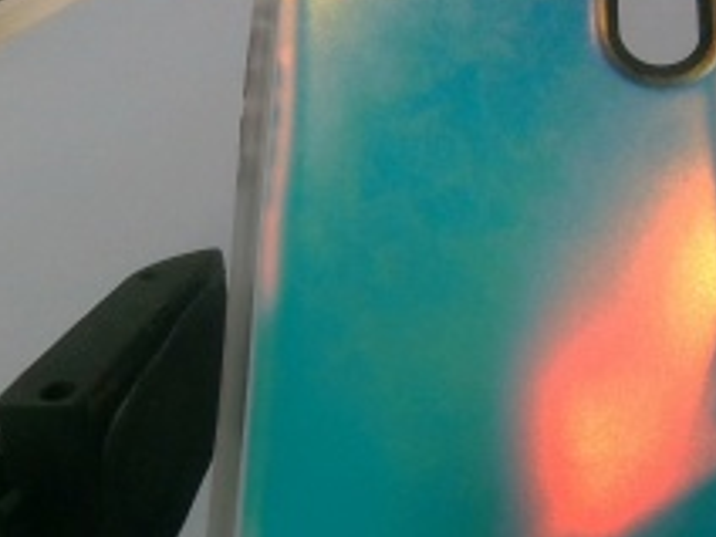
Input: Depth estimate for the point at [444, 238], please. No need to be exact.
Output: 9 centimetres
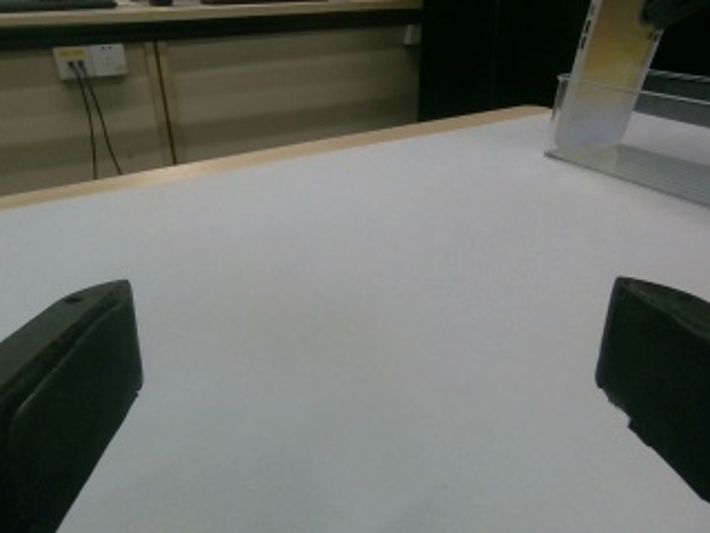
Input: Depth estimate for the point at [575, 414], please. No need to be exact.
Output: 20 centimetres
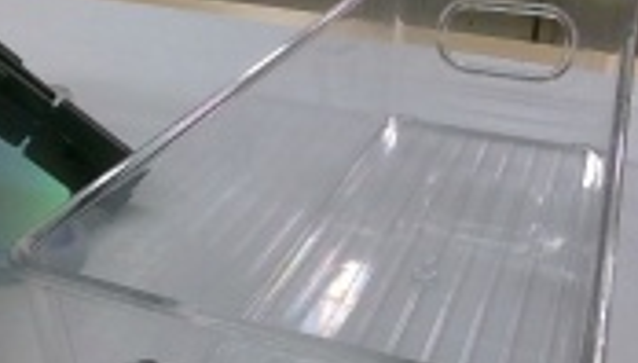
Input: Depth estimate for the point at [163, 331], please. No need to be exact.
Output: 13 centimetres
